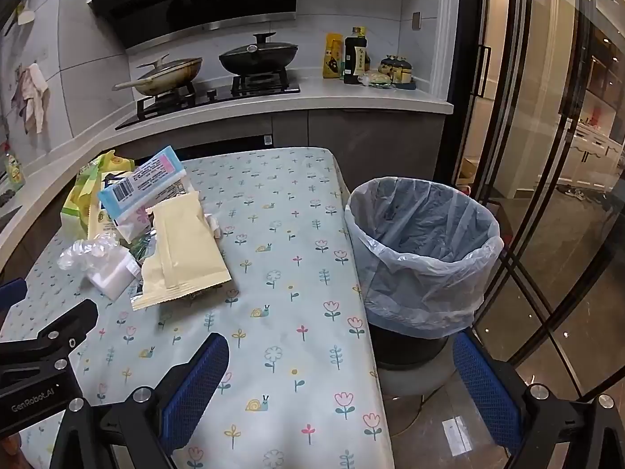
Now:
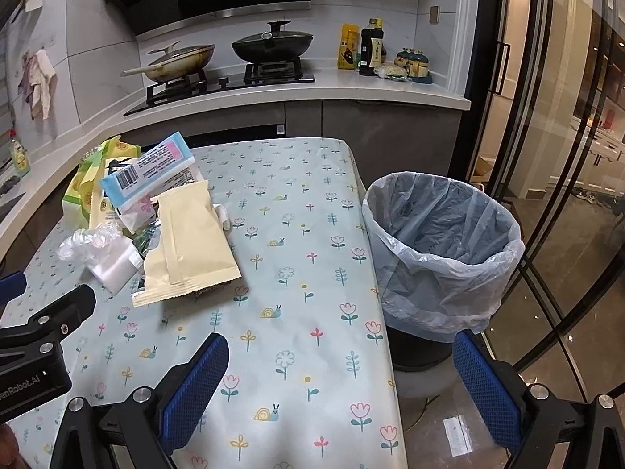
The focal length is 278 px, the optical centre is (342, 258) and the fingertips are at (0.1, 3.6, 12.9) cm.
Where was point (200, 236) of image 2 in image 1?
[193, 244]
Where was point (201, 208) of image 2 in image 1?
[194, 217]
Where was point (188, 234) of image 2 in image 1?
[181, 243]
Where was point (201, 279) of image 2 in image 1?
[195, 283]
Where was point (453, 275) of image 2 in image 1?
[431, 272]
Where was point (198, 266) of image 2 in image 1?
[192, 271]
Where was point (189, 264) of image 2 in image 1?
[184, 270]
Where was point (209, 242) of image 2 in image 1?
[202, 249]
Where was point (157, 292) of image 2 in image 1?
[154, 296]
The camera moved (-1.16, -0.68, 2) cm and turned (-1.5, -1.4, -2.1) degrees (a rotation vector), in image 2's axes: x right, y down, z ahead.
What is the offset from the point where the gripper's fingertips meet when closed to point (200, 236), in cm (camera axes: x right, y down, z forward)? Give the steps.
In image 1: (193, 244)
Lens distortion: too large to triangulate
Estimated depth ≈ 24.4 cm
Right of the camera ≈ -13.9 cm
Down from the camera ≈ -2.1 cm
Offset = (right, down, depth) - fingertips = (-13.9, -2.1, 24.4) - (0.1, 3.6, 12.9) = (-14.0, -5.7, 11.5) cm
Between the fingers? no
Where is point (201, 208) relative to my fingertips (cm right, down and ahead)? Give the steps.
In image 1: (194, 217)
Lens distortion: too large to triangulate
Estimated depth ≈ 25.8 cm
Right of the camera ≈ -14.6 cm
Down from the camera ≈ -5.2 cm
Offset = (right, down, depth) - fingertips = (-14.6, -5.2, 25.8) - (0.1, 3.6, 12.9) = (-14.7, -8.8, 12.9) cm
Between the fingers? no
